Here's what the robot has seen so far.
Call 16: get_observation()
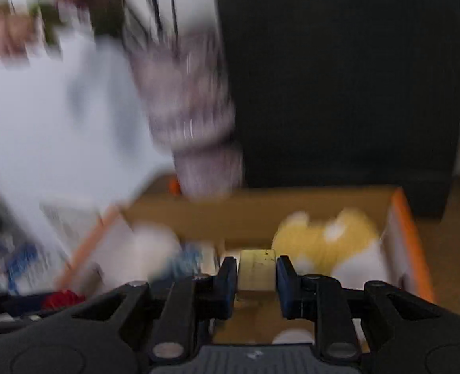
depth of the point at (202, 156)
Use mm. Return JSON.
{"value_mm": 393}
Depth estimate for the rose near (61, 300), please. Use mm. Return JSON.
{"value_mm": 190}
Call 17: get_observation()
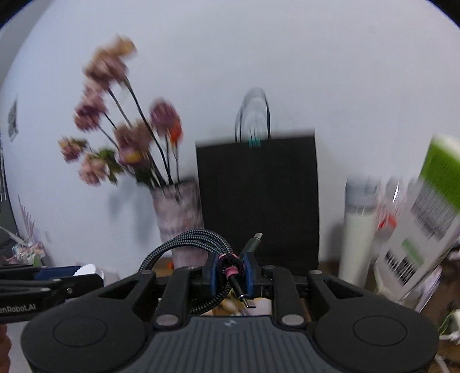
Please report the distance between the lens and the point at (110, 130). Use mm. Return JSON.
{"value_mm": 618}
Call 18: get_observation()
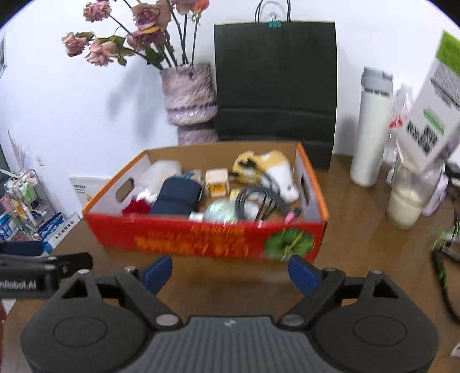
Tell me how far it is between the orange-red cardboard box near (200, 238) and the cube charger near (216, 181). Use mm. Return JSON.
{"value_mm": 144}
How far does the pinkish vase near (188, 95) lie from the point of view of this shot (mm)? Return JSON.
{"value_mm": 419}
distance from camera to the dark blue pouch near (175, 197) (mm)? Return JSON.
{"value_mm": 313}
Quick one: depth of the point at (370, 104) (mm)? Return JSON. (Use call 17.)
{"value_mm": 371}
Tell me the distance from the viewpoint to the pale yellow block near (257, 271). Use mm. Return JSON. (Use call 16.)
{"value_mm": 122}
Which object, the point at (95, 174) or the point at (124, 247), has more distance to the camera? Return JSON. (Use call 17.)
{"value": "point at (124, 247)"}
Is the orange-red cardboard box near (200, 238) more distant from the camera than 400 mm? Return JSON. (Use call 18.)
{"value": false}
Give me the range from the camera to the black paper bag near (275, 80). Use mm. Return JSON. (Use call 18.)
{"value_mm": 363}
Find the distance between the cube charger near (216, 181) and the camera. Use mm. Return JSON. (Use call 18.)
{"value_mm": 360}
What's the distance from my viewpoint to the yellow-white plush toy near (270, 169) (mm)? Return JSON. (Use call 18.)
{"value_mm": 345}
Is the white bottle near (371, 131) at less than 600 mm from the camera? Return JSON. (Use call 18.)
{"value": true}
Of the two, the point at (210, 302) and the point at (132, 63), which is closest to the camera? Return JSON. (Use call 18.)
{"value": "point at (210, 302)"}
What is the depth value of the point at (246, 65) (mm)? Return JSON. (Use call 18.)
{"value_mm": 362}
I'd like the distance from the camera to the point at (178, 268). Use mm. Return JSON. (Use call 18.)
{"value_mm": 260}
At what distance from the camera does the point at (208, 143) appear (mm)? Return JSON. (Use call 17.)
{"value_mm": 425}
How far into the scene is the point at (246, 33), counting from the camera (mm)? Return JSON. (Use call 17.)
{"value_mm": 401}
